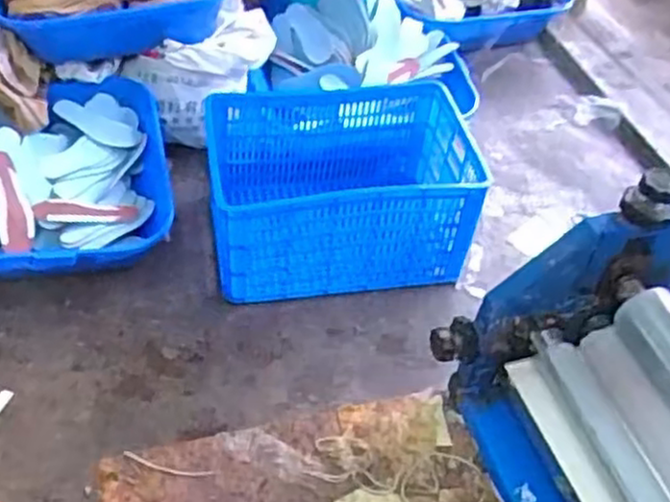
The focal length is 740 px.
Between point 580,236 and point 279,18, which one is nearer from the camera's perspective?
point 580,236

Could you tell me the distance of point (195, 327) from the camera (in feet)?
5.341

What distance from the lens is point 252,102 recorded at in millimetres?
1796

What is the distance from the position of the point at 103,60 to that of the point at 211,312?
74.5 centimetres

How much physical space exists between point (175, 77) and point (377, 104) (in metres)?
0.527

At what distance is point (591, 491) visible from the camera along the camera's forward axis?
24.40 inches

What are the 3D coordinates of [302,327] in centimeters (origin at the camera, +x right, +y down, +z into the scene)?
(-7.4, 17.3, 165.4)

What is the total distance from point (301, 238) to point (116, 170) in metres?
0.511

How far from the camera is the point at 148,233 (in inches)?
66.50

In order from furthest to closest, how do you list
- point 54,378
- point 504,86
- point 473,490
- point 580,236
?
1. point 504,86
2. point 54,378
3. point 473,490
4. point 580,236

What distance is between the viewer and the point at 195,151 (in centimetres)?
199.6

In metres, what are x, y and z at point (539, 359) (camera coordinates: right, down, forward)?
(0.183, 0.097, 0.673)

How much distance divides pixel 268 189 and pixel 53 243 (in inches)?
23.18

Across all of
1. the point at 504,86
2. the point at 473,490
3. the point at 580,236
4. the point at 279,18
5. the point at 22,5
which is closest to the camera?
the point at 580,236

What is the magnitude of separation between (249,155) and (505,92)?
3.553 ft

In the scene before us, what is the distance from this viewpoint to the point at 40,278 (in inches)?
64.72

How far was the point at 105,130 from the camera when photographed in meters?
1.861

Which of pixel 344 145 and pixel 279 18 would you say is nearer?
pixel 344 145

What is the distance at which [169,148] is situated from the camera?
6.793ft

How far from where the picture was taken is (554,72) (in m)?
2.497

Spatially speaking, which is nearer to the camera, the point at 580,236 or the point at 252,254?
the point at 580,236

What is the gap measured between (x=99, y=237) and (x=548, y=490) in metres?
1.223

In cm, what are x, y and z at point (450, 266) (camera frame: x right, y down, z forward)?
(27.0, 3.6, 176.1)
